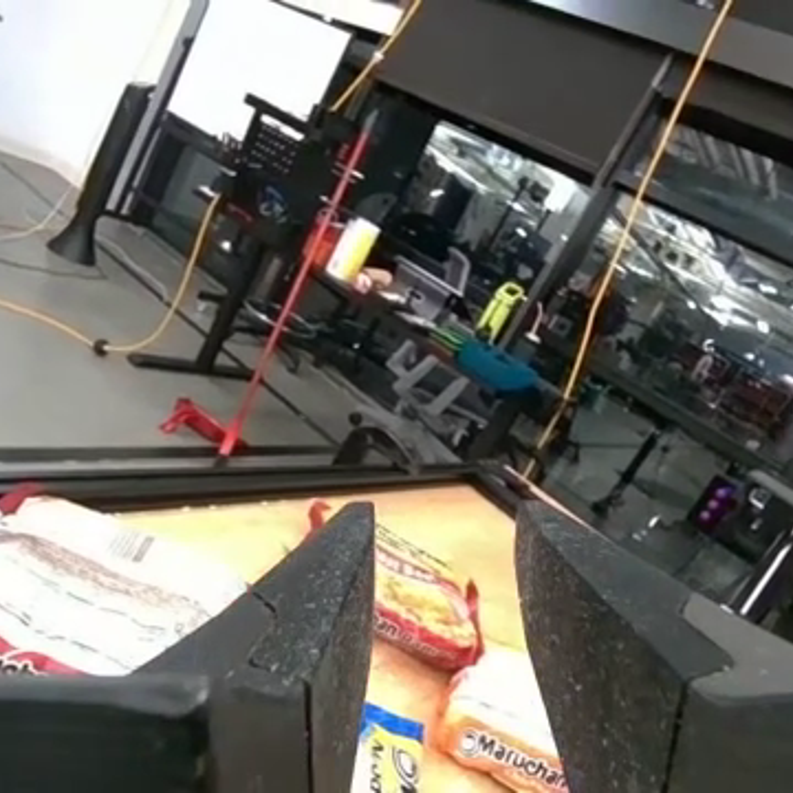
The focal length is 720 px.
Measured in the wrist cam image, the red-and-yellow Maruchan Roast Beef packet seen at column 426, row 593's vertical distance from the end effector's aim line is 22.6 centimetres down.
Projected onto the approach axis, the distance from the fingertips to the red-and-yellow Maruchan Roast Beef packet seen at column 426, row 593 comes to 30.7 centimetres.
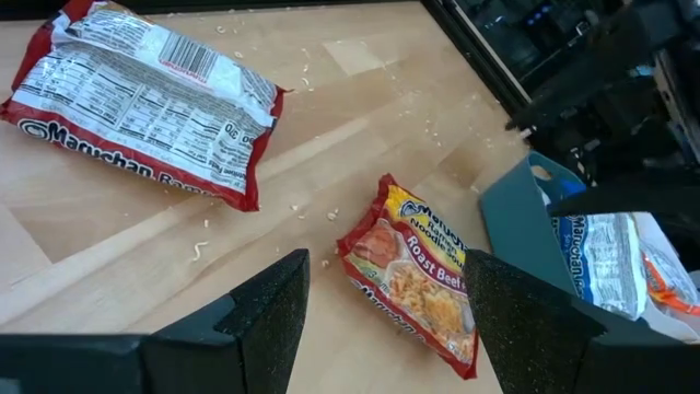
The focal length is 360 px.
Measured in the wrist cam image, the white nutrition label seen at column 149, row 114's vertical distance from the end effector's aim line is 3.2 centimetres up.
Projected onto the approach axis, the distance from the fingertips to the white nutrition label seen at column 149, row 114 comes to 11.5 centimetres.
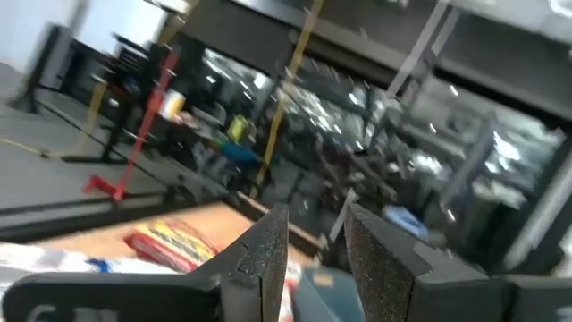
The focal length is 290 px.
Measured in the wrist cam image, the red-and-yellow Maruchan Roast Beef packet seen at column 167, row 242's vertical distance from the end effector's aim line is 17.5 centimetres down.
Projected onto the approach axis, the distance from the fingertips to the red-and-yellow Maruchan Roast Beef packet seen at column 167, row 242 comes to 22.8 centimetres.
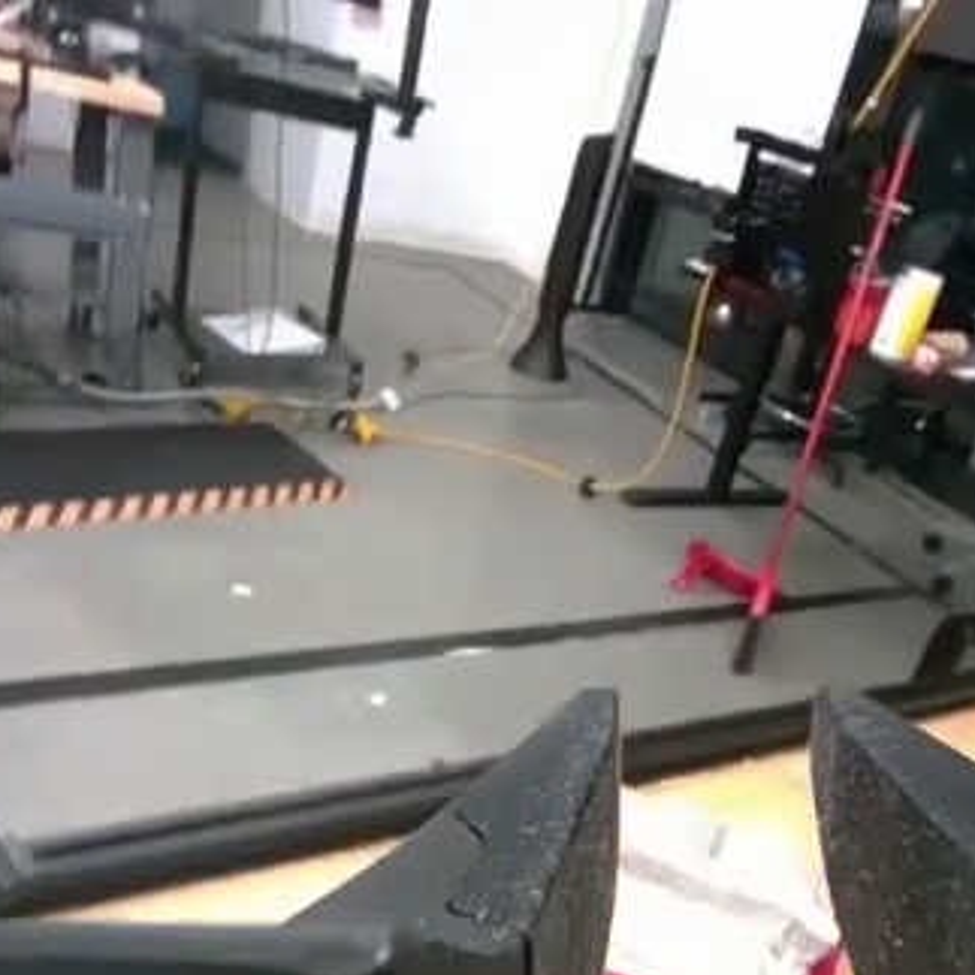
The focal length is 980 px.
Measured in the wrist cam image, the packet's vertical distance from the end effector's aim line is 21.8 centimetres down.
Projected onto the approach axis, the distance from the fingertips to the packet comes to 20.6 centimetres.
